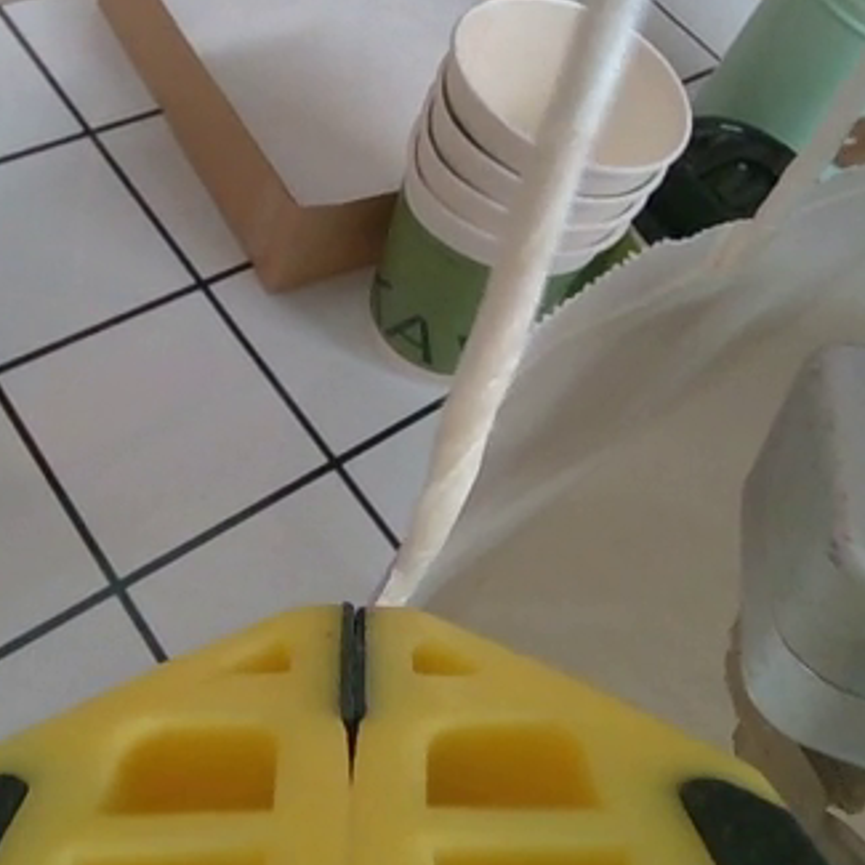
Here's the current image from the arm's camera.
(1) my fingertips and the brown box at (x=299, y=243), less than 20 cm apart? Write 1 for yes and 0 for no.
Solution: 0
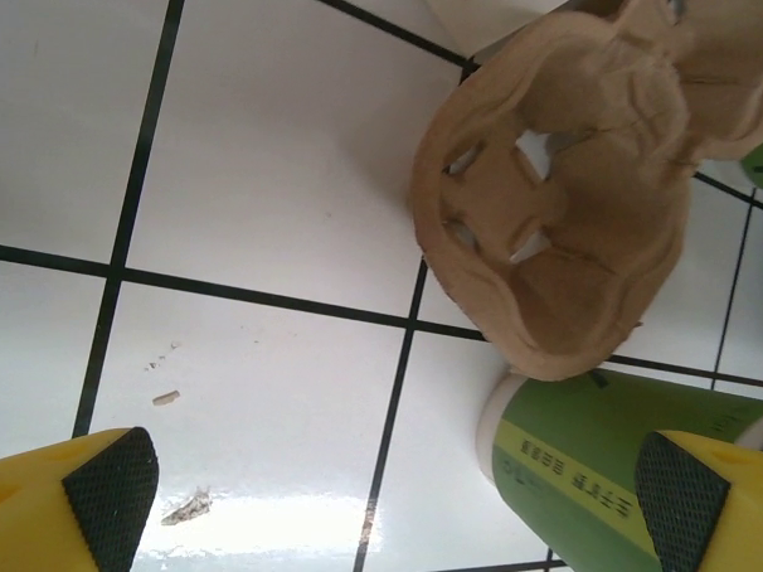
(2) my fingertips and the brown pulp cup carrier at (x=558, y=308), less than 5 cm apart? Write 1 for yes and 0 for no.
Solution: 0
